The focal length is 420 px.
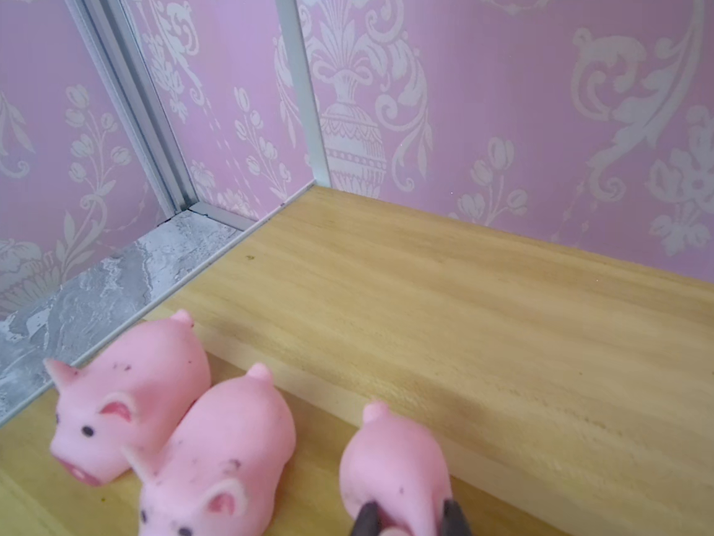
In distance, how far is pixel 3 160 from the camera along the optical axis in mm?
501

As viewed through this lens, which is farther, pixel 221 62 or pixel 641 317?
pixel 221 62

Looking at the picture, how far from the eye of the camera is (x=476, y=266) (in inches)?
7.20

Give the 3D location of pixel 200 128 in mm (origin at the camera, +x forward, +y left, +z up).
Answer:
(558, 191, 161)

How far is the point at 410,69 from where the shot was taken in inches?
13.02

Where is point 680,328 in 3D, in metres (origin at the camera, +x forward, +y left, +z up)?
(0.141, -0.121, -0.021)

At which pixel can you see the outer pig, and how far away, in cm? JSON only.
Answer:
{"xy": [131, 408], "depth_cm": 11.8}

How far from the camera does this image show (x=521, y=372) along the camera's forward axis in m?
0.137

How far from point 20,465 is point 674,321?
0.227 meters

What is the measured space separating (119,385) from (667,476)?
15.6cm

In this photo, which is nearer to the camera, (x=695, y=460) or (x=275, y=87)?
(x=695, y=460)

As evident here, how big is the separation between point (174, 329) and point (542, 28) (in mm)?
264

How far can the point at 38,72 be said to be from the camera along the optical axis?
19.88 inches

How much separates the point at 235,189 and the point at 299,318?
1.471 feet

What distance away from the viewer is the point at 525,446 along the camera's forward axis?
0.385ft

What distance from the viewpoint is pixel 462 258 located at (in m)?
0.188

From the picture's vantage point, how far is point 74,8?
20.10 inches

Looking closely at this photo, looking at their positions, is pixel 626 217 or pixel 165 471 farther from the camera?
pixel 626 217
